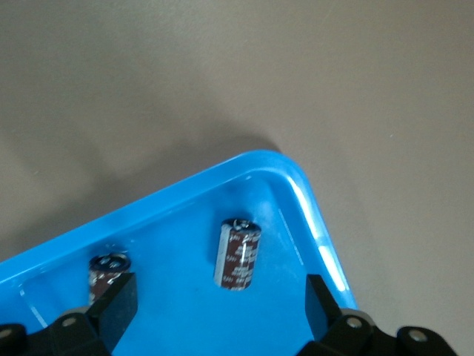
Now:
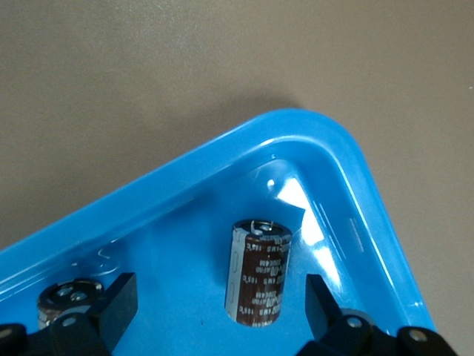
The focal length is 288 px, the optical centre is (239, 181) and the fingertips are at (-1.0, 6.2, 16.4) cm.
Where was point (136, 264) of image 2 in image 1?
[152, 245]
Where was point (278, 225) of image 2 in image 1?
[252, 224]
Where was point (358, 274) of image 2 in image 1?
[304, 257]
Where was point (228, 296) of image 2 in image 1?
[216, 269]
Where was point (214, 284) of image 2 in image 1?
[207, 260]
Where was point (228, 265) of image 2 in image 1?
[217, 248]
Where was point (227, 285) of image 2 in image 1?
[216, 262]
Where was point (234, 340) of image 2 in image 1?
[219, 300]
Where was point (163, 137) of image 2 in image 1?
[176, 159]
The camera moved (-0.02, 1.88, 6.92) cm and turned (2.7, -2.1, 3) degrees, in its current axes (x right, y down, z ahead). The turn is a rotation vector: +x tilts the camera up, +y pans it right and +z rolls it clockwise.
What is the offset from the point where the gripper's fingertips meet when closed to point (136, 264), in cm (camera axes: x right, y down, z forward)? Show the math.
Same point in image 1: (152, 245)
Lens distortion: small
Without the rotation = (152, 245) rotated by (-2.7, 2.1, -3) degrees = (166, 263)
Shift in x = 166 - 136 = 30 px
Pixels from centre = 166 - 239 = -73 px
Depth = (focal length * move right - pixels from centre * move ahead) / shift = (288 * (-0.02) - (-73) * 6.92) / 30 = (-5.76 - (-505.16)) / 30 = 499.4 / 30 = 16.6 cm
Right of the camera = (x - centre x) * depth / focal length = (136 - 239) * 16.6 / 288 = -5.9 cm
Down from the camera = (y - centre y) * depth / focal length = (264 - 181) * 16.6 / 288 = 4.8 cm
Offset = (right, down, depth) - fingertips = (-5.9, 4.8, 16.6) - (-1.0, 6.2, 16.4) = (-4.9, -1.4, 0.2) cm
Would the fingertips close on that exact spot? maybe
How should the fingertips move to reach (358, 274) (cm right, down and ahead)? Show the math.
Same point in image 1: (304, 257)
Lens distortion: small
Without the rotation = (304, 257) rotated by (-2.7, 2.1, -3) degrees = (321, 269)
Shift in x = 321 - 358 = -37 px
Pixels from centre = 321 - 239 = 82 px
Depth = (focal length * move right - pixels from centre * move ahead) / shift = (288 * (-0.02) - 82 * 6.92) / (-37) = (-5.76 - 567.44) / (-37) = -573.2 / (-37) = 15.5 cm
Right of the camera = (x - centre x) * depth / focal length = (358 - 239) * 15.5 / 288 = 6.4 cm
Down from the camera = (y - centre y) * depth / focal length = (274 - 181) * 15.5 / 288 = 5.0 cm
Offset = (right, down, depth) - fingertips = (6.4, 5.0, 15.5) - (-1.0, 6.2, 16.4) = (7.4, -1.2, -0.9) cm
Would the fingertips close on that exact spot? no
